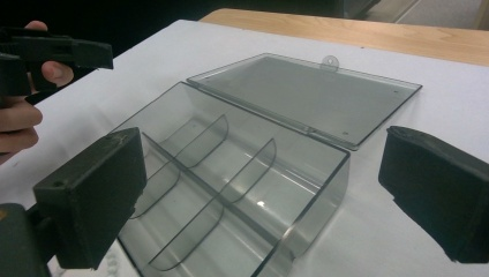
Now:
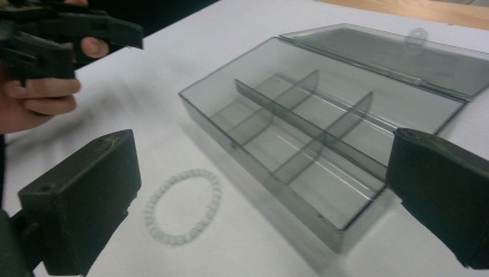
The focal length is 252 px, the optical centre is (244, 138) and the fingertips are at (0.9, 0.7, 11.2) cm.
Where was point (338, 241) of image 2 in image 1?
out of view
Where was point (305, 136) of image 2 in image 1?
[208, 195]
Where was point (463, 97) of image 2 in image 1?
[347, 146]
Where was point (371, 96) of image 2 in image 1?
[274, 143]
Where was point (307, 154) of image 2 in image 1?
[212, 213]
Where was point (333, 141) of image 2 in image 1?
[235, 199]
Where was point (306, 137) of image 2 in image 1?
[208, 196]
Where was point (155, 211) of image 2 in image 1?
out of view
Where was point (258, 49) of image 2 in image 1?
[165, 96]
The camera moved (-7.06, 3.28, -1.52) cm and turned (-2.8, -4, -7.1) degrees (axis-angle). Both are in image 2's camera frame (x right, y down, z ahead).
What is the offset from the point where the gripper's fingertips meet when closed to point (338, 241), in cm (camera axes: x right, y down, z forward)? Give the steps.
Same point in image 1: out of view, so can't triangulate
Depth by eye ≈ 12.9 cm
Right of the camera ≈ 4.9 cm
Down from the camera ≈ 5.4 cm
From the fingertips = (right, down, depth) - fingertips = (4.9, 5.4, 12.9) - (0.9, 0.7, 11.2) = (4.0, 4.7, 1.7) cm
Would the fingertips close on that exact spot? no
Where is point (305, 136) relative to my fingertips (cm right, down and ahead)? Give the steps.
Same point in image 1: (208, 195)
Lens distortion: small
Corrected for the turn = (208, 195) rotated by (2.8, 4, 7.1) degrees = (220, 178)
Shift in x = 220 - 305 = -85 px
Pixels from centre = 220 - 244 = -24 px
Depth = (focal length * move right - pixels from centre * move ahead) / shift = (252 * (-7.06) - (-24) * (-1.52)) / (-85) = (-1779.12 - 36.48) / (-85) = -1815.6 / (-85) = 21.4 cm
Right of the camera = (x - centre x) * depth / focal length = (305 - 244) * 21.4 / 252 = 5.2 cm
Down from the camera = (y - centre y) * depth / focal length = (136 - 138) * 21.4 / 252 = -0.2 cm
From the fingertips = (right, down, depth) - fingertips = (5.2, -0.2, 21.4) - (0.9, 0.7, 11.2) = (4.3, -0.9, 10.2) cm
Would the fingertips close on that exact spot? no
